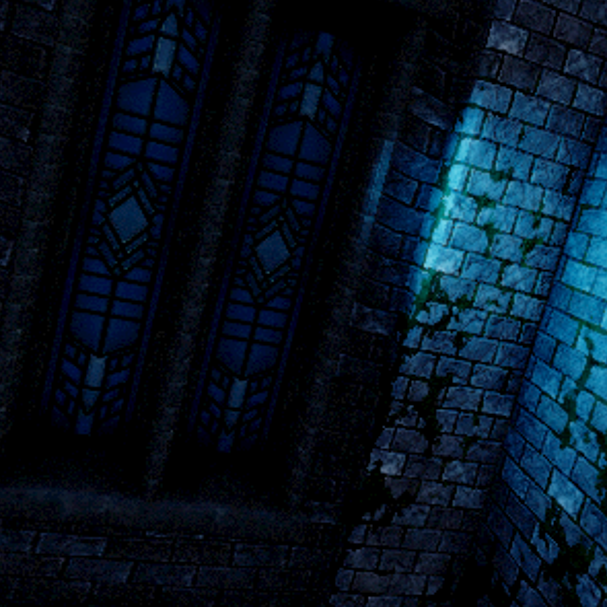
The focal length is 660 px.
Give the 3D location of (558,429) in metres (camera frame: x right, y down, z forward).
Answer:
(1.75, 0.84, 4.34)

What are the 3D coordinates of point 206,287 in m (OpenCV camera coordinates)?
(-0.60, -0.12, 4.35)

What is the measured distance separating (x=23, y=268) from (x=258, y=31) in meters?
1.99

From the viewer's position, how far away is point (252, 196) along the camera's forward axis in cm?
468

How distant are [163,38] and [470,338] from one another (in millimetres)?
2869

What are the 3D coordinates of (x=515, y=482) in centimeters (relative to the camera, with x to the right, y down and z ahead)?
(157, 130, 473)

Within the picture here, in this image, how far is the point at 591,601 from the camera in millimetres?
3755

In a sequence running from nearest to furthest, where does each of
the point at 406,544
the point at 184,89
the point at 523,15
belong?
the point at 523,15, the point at 184,89, the point at 406,544

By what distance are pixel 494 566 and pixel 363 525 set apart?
1.04 meters

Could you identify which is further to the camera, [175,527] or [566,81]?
[175,527]

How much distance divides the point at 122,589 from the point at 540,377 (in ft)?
10.9

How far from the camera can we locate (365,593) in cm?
490

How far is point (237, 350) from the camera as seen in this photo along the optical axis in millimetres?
4950

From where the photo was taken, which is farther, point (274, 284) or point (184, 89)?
point (274, 284)

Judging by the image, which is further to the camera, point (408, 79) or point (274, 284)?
point (274, 284)

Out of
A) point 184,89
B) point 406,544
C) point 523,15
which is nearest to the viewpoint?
point 523,15

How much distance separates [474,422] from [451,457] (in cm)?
30

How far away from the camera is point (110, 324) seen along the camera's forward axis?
4.75 metres

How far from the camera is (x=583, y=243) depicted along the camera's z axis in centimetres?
444

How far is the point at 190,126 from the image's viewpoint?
4.50m

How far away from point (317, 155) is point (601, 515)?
2.99 meters

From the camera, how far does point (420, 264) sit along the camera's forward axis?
4443 mm

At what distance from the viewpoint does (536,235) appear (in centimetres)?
442
